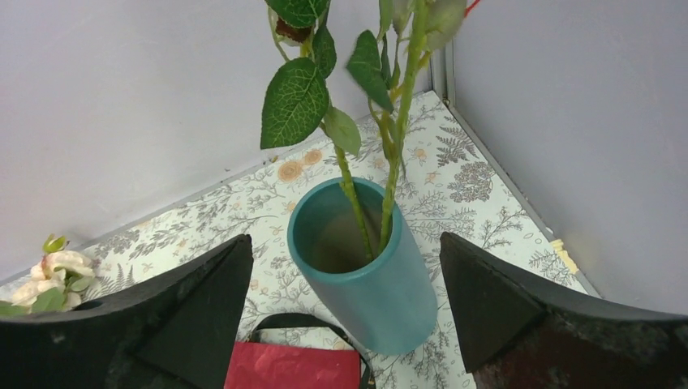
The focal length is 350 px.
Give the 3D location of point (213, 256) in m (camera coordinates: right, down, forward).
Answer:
(-0.043, 0.019, 0.113)

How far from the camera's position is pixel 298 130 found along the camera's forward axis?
0.153 m

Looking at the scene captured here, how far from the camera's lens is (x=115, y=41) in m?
0.367

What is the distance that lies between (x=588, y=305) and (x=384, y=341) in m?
0.252

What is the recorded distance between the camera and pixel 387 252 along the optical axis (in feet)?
0.644

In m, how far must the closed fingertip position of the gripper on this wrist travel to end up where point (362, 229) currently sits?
0.087

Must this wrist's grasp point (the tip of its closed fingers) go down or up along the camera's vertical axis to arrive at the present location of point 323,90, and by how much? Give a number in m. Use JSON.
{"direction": "up", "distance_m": 0.067}

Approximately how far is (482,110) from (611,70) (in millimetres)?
231

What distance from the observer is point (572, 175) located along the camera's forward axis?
1.102ft

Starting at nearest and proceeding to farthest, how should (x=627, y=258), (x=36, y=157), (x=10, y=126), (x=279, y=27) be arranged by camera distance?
(x=279, y=27) → (x=627, y=258) → (x=10, y=126) → (x=36, y=157)

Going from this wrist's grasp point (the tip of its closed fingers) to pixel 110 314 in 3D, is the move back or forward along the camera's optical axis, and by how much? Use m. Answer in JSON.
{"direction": "back", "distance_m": 0.085}

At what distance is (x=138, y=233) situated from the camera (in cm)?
55.4

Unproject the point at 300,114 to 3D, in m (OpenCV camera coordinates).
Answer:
(-0.020, -0.037, 0.154)

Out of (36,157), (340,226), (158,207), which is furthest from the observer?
(158,207)

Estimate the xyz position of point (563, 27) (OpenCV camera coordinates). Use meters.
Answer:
(0.169, -0.134, 0.271)

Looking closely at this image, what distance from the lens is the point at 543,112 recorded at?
34.3 centimetres

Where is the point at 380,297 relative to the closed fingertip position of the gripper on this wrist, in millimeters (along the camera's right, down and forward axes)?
(22, 44, 72)

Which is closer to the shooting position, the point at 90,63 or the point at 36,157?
the point at 90,63

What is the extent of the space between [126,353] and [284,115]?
10.8 centimetres

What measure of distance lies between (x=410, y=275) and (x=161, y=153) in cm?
41.7

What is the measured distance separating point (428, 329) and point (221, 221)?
0.334 m

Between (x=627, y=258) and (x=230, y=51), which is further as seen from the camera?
(x=230, y=51)

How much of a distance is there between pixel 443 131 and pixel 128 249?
51.0 cm

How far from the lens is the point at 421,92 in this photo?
554 mm

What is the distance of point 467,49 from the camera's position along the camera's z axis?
0.449 meters

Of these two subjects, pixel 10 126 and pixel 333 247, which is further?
pixel 10 126

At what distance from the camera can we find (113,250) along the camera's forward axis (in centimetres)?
54.9
